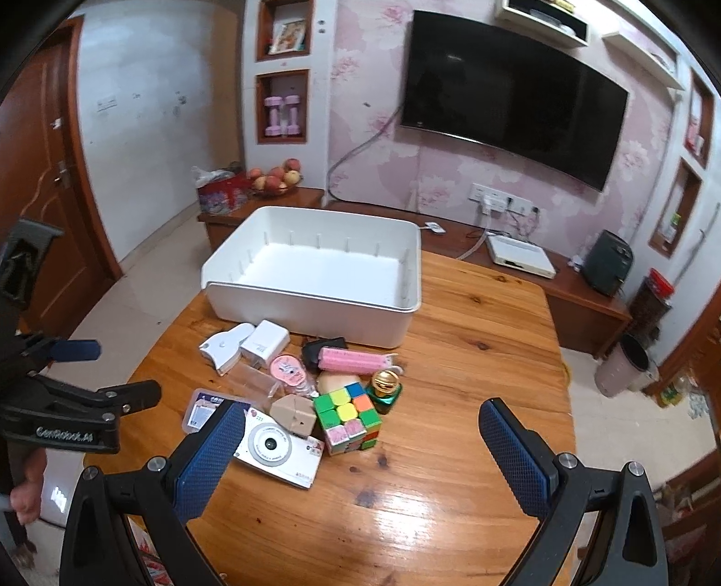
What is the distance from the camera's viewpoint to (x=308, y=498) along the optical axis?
23.0 centimetres

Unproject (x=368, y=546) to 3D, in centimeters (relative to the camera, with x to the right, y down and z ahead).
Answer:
(0.7, 24.6, 19.3)

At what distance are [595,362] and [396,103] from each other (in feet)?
5.76

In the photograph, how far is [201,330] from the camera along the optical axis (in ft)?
1.28

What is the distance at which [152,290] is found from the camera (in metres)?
1.41

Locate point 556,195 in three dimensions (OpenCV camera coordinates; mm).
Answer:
(997, -530, 1139)

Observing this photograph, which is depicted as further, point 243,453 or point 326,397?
point 326,397

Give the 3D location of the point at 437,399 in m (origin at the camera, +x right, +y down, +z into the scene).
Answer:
(0.099, 0.135, 0.334)

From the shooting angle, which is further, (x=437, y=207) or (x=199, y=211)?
(x=199, y=211)

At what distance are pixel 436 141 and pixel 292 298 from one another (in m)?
1.18

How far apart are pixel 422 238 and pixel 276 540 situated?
1198 mm

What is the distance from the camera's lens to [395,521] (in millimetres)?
216

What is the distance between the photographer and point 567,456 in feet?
0.19

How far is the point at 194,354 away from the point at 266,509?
9.48 inches

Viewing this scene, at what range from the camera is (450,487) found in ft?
0.80

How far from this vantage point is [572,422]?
0.30 meters

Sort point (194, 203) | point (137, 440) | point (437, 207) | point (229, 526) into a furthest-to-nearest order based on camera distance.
point (194, 203), point (437, 207), point (137, 440), point (229, 526)

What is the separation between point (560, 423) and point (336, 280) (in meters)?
0.44

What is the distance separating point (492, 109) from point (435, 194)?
0.54 m

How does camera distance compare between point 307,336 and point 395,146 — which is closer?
point 307,336

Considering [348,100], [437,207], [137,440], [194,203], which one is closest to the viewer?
[137,440]

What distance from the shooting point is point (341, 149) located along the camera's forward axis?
4.265 feet

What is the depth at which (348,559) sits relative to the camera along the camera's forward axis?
0.18 m
